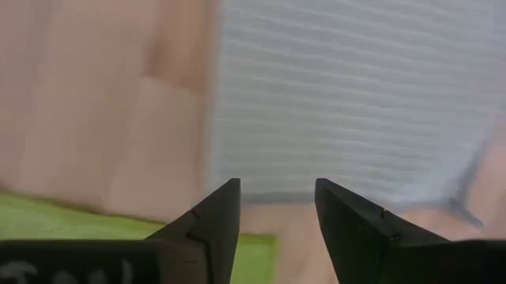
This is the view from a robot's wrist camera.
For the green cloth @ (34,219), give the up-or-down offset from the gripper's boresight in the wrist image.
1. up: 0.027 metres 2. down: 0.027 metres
2
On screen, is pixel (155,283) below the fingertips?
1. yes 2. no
1
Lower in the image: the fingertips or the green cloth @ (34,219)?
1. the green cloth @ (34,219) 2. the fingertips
1
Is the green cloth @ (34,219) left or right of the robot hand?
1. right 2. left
2
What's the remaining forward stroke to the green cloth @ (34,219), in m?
0.012 metres
